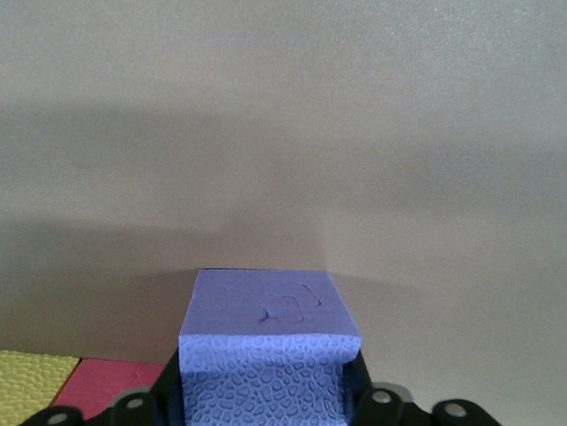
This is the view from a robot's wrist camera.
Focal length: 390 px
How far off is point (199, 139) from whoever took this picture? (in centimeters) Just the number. 16.3
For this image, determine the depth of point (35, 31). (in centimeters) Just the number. 14.8
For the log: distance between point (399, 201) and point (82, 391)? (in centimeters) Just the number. 17.0
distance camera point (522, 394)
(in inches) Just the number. 8.5
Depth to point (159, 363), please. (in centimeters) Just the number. 20.0
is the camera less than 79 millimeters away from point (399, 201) No
